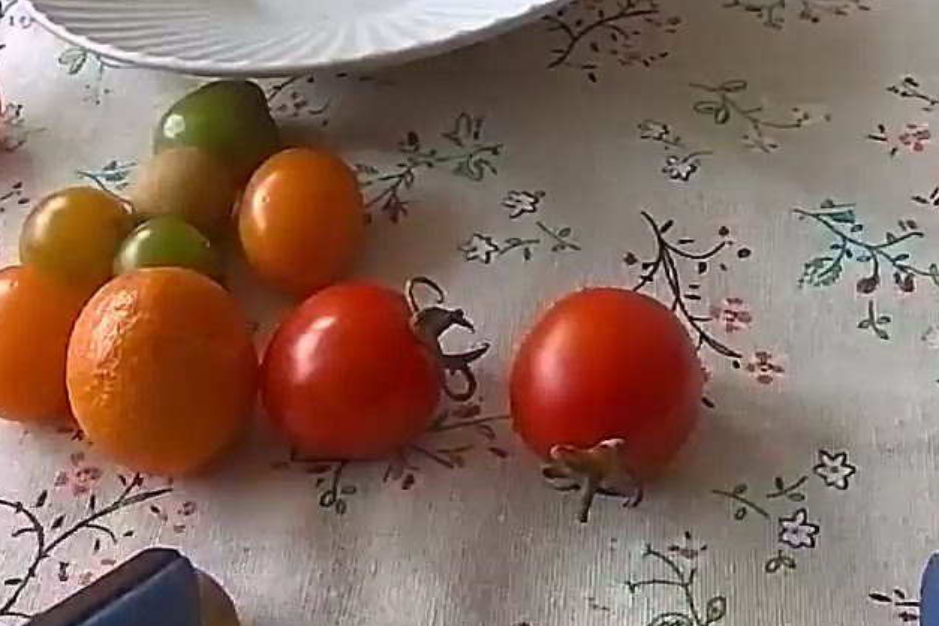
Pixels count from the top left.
Operator: If a plate must go to the right of both the red tomato located at x=604, y=381 and the mandarin located at x=162, y=369 in the image, which one must it go beside, the red tomato located at x=604, y=381 or the mandarin located at x=162, y=369?
Robot: the red tomato
Operator: If the mandarin located at x=162, y=369 and the red tomato located at x=604, y=381 traded places, would the mandarin located at x=162, y=369 end up to the right or left of the red tomato located at x=604, y=381?
Robot: right
